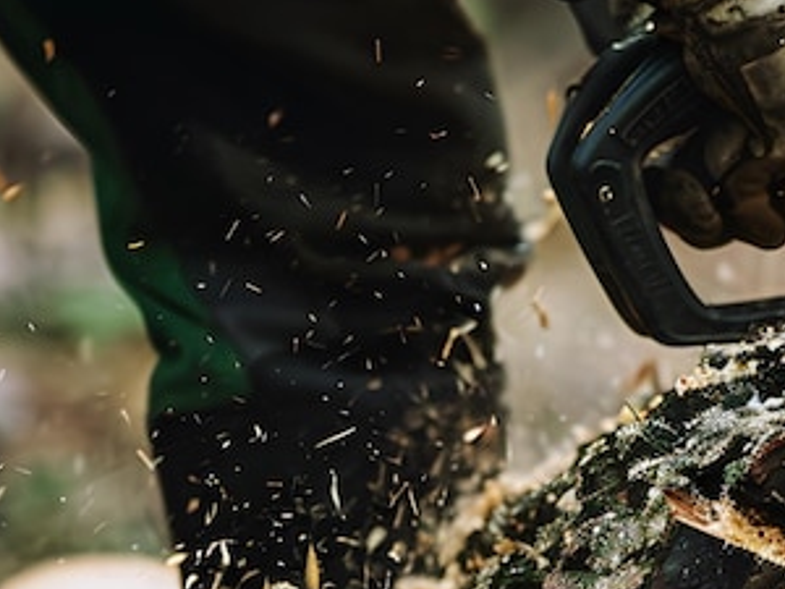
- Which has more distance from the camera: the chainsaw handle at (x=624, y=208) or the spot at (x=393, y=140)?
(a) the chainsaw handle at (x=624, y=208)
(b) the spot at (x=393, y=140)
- (b) the spot at (x=393, y=140)
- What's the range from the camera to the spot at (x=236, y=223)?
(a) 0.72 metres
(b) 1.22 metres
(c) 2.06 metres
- (b) 1.22 metres
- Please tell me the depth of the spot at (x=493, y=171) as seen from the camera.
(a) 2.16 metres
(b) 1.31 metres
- (b) 1.31 metres
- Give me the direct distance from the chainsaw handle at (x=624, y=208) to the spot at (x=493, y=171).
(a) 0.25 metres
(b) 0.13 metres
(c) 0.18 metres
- (a) 0.25 metres
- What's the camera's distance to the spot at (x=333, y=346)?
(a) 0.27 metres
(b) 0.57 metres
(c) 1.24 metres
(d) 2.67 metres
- (c) 1.24 metres
